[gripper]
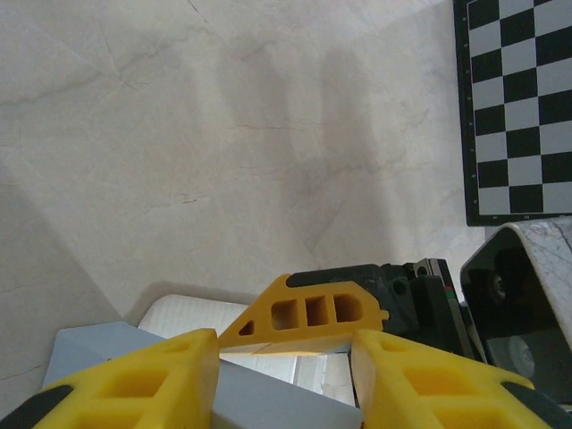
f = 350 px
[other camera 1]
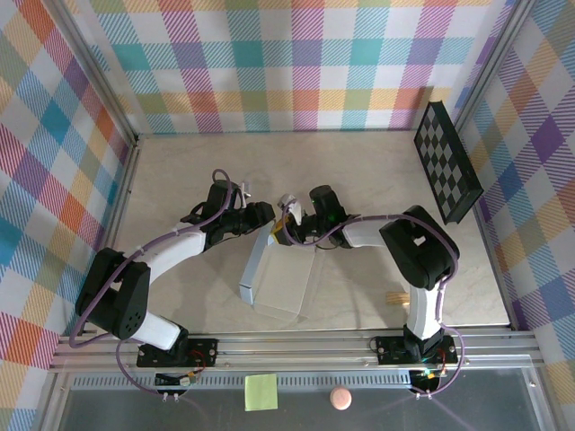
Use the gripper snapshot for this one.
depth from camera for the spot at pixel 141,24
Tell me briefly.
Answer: Estimated at 0.181 meters.
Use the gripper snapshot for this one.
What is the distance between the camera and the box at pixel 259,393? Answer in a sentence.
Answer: Its depth is about 0.097 meters.
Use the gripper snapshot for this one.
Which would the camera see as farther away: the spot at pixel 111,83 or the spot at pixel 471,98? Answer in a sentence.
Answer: The more distant is the spot at pixel 471,98.
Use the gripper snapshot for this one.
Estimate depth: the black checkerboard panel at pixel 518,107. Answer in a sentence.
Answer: It's roughly 0.490 meters from the lens.
